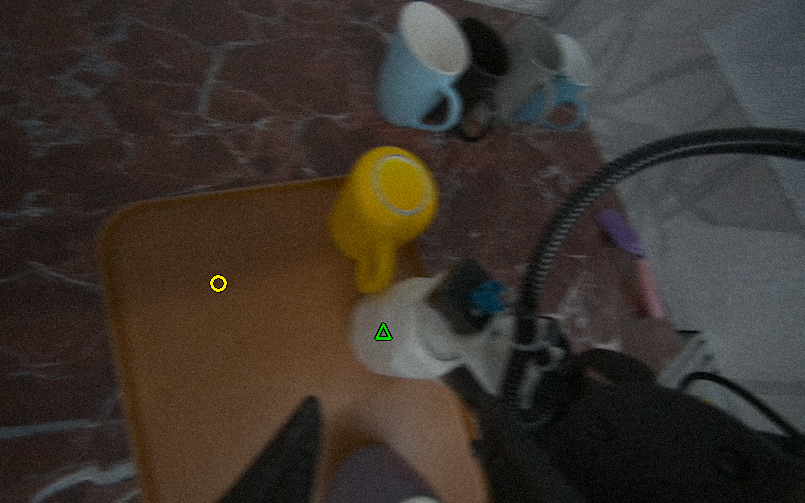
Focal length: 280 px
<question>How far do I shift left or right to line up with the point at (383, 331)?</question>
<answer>12 millimetres to the left</answer>
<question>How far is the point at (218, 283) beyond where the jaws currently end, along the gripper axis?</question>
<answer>About 151 millimetres</answer>
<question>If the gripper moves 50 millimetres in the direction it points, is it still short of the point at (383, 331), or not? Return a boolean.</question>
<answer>True</answer>
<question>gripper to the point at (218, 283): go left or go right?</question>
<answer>Left</answer>
